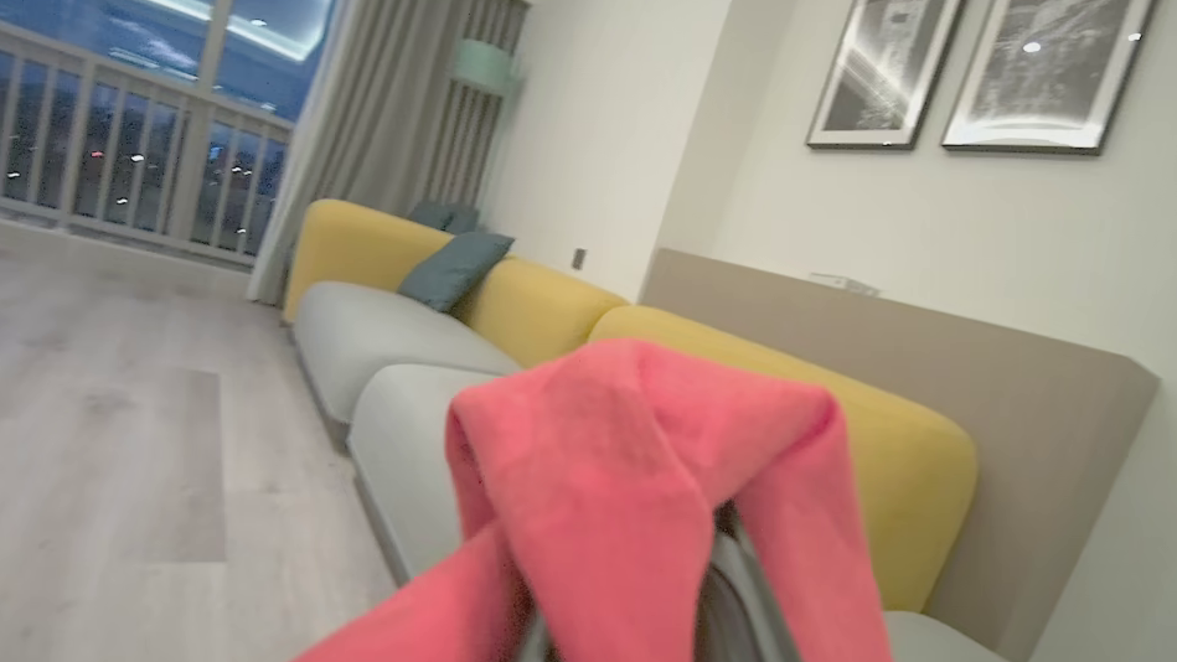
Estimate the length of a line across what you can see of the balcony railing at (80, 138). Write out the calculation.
Real size ≈ 88.6 cm
Edges: (59, 224), (102, 56)
Size in pixels = √((102 − 59)² + (224 − 56)²) = 173 px
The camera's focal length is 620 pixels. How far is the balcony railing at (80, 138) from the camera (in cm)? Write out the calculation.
Distance = focal length × real size / size in pixels = 620 × 88.6 / 173 = 317.5 cm
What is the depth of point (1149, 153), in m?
1.403
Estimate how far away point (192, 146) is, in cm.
335.9
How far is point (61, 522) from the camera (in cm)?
113.7
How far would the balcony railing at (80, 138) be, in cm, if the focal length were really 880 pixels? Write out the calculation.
Distance = focal length × real size / size in pixels = 880 × 88.6 / 173 = 450.7 cm
